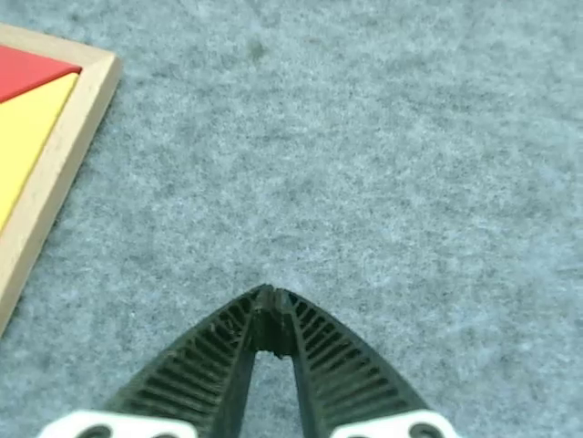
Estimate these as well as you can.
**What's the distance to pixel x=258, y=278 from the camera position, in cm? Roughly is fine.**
14cm

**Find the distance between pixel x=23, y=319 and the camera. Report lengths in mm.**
137mm

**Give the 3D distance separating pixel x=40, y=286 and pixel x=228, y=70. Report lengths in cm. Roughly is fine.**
10cm

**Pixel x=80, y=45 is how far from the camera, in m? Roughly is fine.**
0.16m

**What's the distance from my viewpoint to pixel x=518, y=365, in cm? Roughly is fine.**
14cm

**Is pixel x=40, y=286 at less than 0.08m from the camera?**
no

